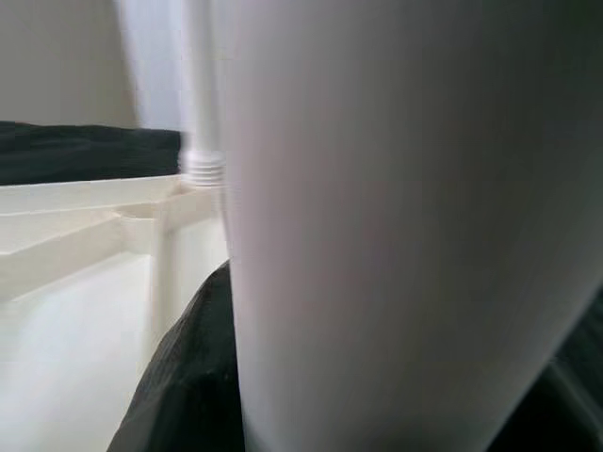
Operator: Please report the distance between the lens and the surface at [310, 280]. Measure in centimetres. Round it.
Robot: Roughly 6 cm.
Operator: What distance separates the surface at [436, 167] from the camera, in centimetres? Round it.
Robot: Roughly 5 cm.
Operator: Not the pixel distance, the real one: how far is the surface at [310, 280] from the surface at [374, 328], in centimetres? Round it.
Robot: Roughly 1 cm.
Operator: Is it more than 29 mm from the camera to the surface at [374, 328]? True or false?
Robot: True.
